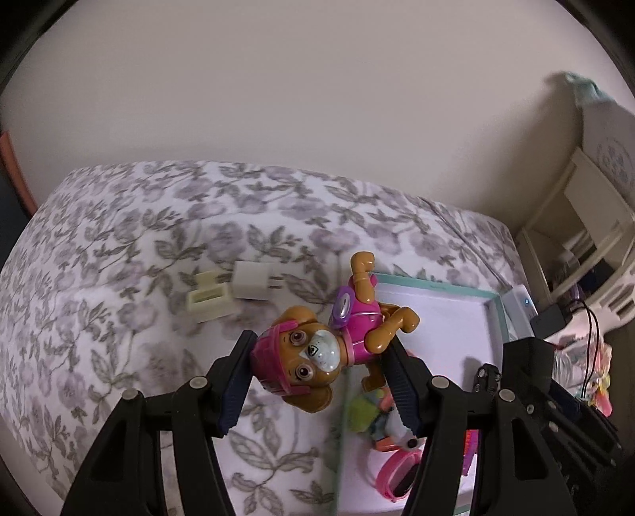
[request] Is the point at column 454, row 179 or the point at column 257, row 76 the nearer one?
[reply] the point at column 257, row 76
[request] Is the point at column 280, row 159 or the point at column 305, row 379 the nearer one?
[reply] the point at column 305, row 379
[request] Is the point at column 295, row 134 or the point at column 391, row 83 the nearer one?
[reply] the point at column 391, row 83
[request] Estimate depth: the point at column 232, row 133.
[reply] approximately 15.6 inches
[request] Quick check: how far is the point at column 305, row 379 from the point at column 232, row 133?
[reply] approximately 18.4 inches
